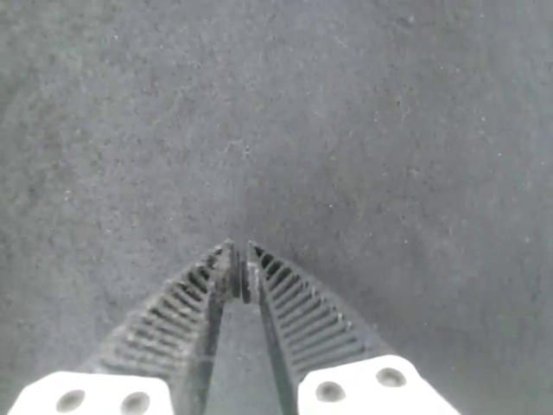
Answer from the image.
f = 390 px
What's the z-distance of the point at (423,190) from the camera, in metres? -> The camera is 0.152 m from the point at (423,190).
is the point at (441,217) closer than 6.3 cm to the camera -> No.
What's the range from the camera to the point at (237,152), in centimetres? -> 14.3 cm.
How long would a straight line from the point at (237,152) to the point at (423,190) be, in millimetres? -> Roughly 73 mm.
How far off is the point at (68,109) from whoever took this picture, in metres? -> Estimated at 0.136 m.
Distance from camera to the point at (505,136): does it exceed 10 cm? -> Yes.
